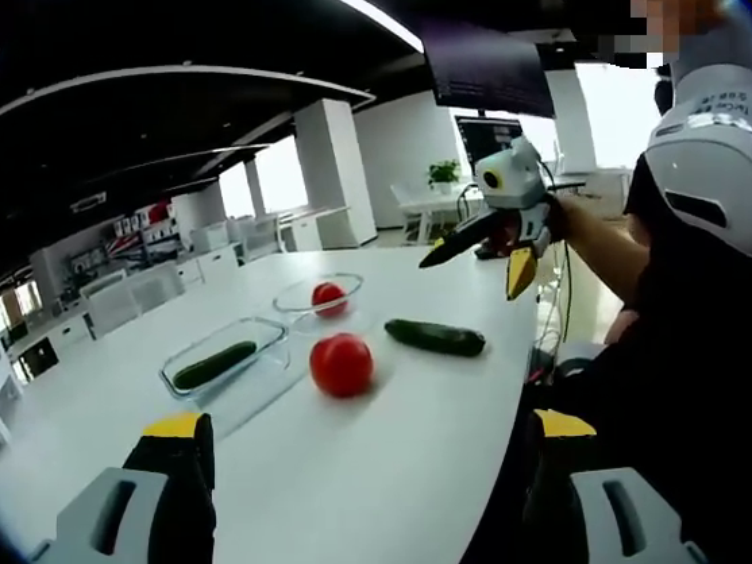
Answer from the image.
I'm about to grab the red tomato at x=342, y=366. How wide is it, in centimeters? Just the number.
7.1

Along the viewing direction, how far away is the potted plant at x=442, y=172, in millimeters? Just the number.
2697

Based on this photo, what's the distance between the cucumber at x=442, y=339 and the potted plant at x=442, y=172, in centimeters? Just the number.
268.8

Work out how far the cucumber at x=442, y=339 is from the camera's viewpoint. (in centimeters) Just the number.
35.4

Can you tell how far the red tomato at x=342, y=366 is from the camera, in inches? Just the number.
11.9

